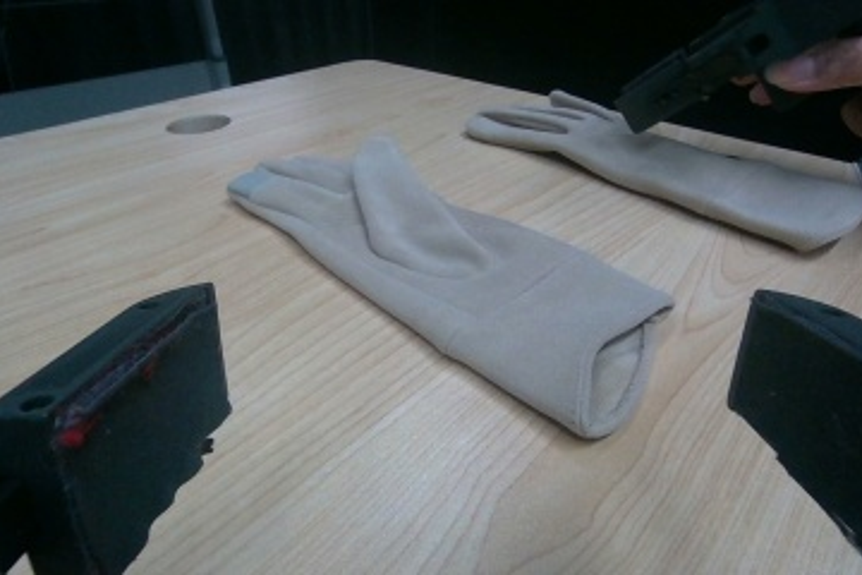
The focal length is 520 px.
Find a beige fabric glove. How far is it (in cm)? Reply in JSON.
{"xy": [796, 209], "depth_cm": 27.0}
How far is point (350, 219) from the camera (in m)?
0.277
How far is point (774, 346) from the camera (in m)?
0.081
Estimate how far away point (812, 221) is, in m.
0.257
